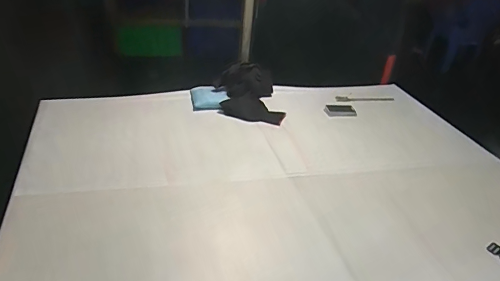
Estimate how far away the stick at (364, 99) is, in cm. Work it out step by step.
Edges: (335, 98), (394, 100)
Real size: about 19.7 cm
Size in pixels = sqrt((394 - 335)^2 + (100 - 98)^2) = 59 px
Focal length: about 390 px
Depth = focal length * real size / size in pixels = 390 * 19.7 / 59 = 130.2 cm
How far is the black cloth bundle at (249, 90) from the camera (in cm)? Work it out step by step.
Edges: (221, 113), (285, 113)
Real size: about 19.5 cm
Size in pixels = 285 - 221 = 64 px
Depth = focal length * real size / size in pixels = 390 * 19.5 / 64 = 118.8 cm
